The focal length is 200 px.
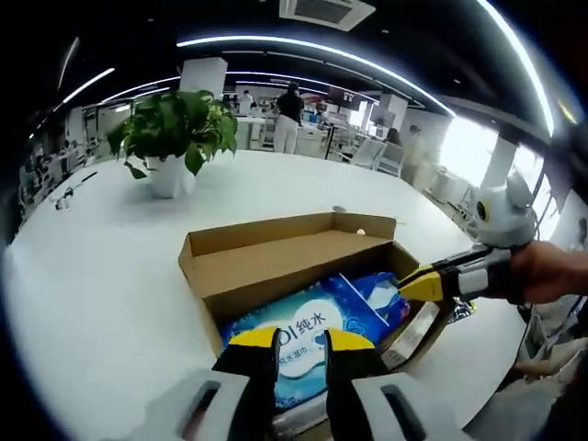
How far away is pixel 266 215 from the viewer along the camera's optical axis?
1.469 ft

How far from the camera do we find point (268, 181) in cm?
61.2

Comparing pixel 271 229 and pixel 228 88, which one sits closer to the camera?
pixel 271 229

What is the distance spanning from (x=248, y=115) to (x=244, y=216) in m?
5.021

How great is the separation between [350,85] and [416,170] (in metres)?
3.963

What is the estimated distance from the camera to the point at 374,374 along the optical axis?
0.055 meters

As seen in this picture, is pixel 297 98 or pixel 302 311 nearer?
pixel 302 311

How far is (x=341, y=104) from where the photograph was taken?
8.087 feet

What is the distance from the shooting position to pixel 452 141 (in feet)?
10.390

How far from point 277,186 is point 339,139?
4.390 m

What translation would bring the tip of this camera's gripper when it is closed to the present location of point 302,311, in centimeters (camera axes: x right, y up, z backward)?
(0.2, -3.3, -8.6)

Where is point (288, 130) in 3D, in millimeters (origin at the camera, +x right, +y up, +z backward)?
(-203, 1467, -2336)

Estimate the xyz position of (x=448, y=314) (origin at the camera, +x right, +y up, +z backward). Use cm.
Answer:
(20.2, -10.5, -19.6)

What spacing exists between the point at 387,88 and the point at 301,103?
139.98 inches

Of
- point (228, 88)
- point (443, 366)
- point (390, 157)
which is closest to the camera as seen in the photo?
point (443, 366)

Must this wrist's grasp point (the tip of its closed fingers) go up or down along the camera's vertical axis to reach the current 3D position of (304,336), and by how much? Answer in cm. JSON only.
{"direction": "down", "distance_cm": 5.5}

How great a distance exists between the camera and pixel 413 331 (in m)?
0.189

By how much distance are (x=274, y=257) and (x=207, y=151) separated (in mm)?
321

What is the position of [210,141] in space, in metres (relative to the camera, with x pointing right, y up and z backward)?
(-0.227, 0.241, -0.394)

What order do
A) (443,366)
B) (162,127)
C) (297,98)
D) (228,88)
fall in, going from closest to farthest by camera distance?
1. (443,366)
2. (162,127)
3. (297,98)
4. (228,88)

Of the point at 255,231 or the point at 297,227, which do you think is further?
the point at 297,227

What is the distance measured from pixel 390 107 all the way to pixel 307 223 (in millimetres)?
5727

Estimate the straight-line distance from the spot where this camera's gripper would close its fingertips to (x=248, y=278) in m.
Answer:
0.087

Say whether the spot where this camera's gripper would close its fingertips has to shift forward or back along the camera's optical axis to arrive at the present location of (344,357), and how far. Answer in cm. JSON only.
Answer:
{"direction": "back", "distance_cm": 5.4}

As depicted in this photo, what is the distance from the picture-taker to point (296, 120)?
226.6 cm

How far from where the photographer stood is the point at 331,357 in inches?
2.84

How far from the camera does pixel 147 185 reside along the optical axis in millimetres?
471
